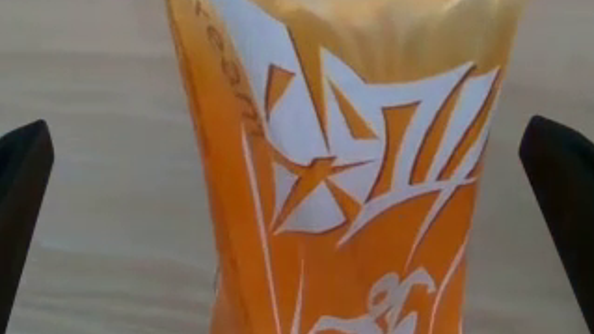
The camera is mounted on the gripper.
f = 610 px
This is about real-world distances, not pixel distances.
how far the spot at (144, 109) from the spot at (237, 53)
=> 21.9 centimeters.
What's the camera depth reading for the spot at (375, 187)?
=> 10.1 centimeters.
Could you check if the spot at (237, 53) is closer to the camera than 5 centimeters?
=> No.
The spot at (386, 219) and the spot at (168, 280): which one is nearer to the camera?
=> The spot at (386, 219).
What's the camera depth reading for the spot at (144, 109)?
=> 29.4 centimeters.
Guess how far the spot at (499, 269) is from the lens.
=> 21.9 centimeters.
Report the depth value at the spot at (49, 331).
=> 20.3 centimeters.
